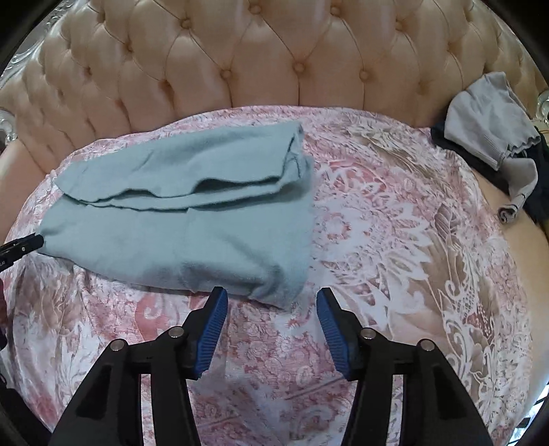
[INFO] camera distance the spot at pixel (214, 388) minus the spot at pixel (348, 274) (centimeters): -4.5
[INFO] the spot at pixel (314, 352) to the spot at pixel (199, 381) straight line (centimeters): 7.9
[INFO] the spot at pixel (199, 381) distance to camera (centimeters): 10.9
